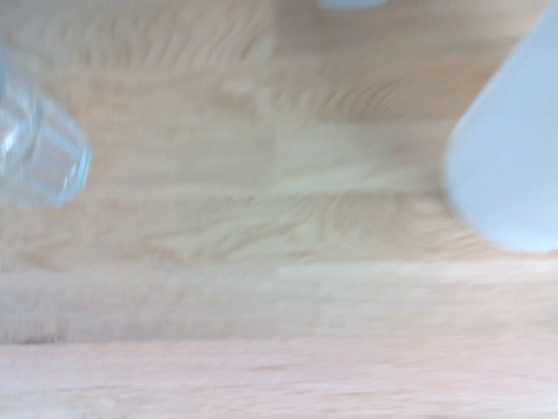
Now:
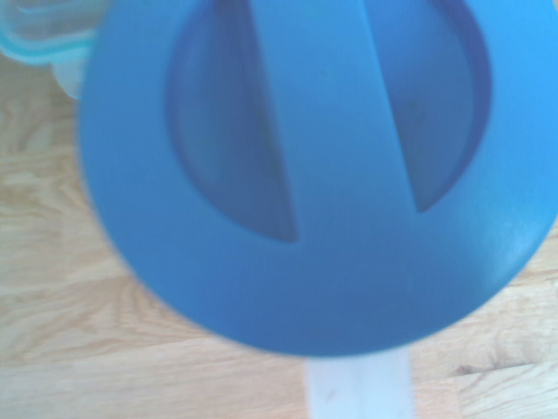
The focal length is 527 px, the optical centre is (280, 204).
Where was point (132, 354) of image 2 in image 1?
[336, 269]
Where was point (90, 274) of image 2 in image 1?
[300, 186]
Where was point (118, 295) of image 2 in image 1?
[326, 210]
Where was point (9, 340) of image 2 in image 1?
[215, 237]
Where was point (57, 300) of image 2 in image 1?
[265, 206]
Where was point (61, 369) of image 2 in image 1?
[264, 272]
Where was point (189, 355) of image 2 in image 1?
[393, 279]
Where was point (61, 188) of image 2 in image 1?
[279, 99]
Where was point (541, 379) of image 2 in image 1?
out of view
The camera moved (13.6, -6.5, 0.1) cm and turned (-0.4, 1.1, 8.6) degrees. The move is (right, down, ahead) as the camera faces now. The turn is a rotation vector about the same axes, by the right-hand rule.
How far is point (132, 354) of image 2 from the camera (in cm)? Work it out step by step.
Same point in image 1: (336, 269)
Lens distortion: small
Without the rotation = (336, 269) rotated by (0.4, -1.1, -8.6) degrees = (335, 257)
Parallax in x = 335 - 132 = 203 px
Pixels from centre = 335 - 280 = 55 px
Depth = (focal length * move right - pixels from centre * move ahead) / parallax = (527 * 13.6 - 55 * 0.1) / 203 = (7167.2 - 5.5) / 203 = 7161.7 / 203 = 35.3 cm
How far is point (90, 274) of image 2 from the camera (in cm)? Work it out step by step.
Same point in image 1: (300, 186)
Lens distortion: small
Without the rotation = (300, 186) rotated by (0.4, -1.1, -8.6) degrees = (287, 180)
Parallax in x = 287 - 90 = 197 px
Pixels from centre = 287 - 280 = 7 px
Depth = (focal length * move right - pixels from centre * move ahead) / parallax = (527 * 13.6 - 7 * 0.1) / 197 = (7167.2 - 0.7) / 197 = 7166.5 / 197 = 36.4 cm
